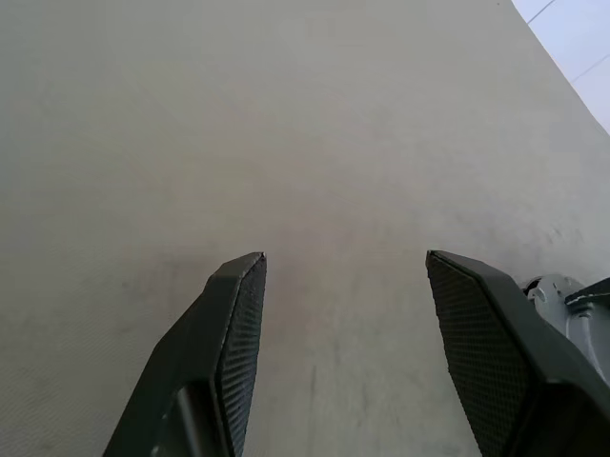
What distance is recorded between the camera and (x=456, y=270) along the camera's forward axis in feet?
0.275

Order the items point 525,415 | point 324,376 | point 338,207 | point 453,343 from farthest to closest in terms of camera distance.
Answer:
point 338,207, point 324,376, point 453,343, point 525,415

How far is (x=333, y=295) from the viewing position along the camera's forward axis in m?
0.139

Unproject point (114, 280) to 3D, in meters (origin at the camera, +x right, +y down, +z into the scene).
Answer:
(-0.053, 0.014, 0.104)

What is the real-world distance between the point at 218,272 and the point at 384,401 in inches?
3.28

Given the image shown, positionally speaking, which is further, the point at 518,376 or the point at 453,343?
the point at 453,343

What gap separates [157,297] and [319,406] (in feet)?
0.194

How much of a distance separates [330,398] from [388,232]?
0.082 meters

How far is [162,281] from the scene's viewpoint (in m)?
0.110

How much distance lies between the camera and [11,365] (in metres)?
0.084

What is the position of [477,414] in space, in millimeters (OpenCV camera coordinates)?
(33, 36, 73)

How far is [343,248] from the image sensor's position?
0.153 metres

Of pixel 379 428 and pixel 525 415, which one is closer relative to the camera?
pixel 525 415

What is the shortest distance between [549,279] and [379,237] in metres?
0.104

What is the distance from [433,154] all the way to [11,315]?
0.215m

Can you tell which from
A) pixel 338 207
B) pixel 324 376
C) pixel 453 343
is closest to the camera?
pixel 453 343

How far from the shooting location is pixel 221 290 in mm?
74

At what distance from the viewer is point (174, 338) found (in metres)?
0.066

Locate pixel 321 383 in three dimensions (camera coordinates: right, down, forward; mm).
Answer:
(5, 49, 120)

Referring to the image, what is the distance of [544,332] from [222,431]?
58mm

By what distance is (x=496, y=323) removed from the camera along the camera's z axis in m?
0.066

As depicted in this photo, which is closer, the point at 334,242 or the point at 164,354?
the point at 164,354

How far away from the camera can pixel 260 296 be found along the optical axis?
3.60 inches
